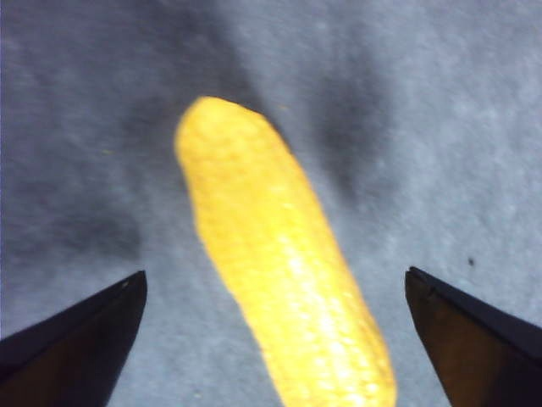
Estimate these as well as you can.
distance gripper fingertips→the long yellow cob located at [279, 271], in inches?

0.4 in.

